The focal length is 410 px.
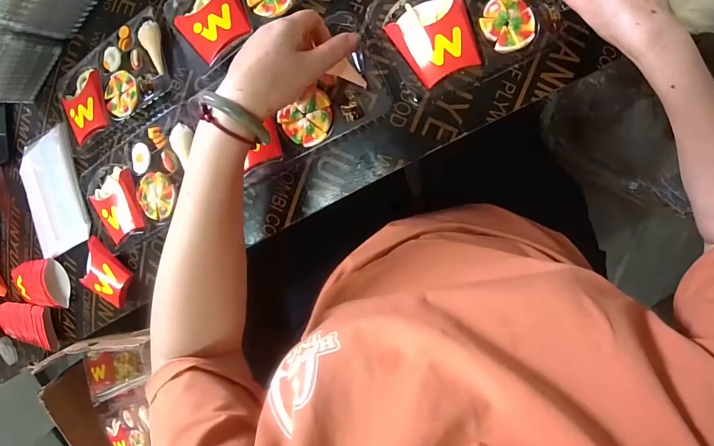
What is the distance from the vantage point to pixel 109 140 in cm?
46.0

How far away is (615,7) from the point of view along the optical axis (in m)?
0.238

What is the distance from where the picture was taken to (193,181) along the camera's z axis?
28.6 centimetres

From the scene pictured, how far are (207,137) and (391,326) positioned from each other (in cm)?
17.9

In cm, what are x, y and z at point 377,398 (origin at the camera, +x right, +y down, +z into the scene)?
(0.8, 10.2, 22.4)

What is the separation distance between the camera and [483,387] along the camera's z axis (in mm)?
202

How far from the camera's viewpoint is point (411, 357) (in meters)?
0.234

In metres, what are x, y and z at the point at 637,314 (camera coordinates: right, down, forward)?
(0.185, 0.068, 0.228)

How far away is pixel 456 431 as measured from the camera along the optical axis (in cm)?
19.1

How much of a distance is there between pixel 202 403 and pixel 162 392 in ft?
0.168

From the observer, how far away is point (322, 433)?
20.7 cm

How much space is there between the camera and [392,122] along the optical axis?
395 mm

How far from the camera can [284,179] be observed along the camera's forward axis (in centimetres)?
42.6

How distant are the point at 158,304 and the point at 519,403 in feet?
0.884

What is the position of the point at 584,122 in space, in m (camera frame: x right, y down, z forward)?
(0.433, -0.190, 0.686)
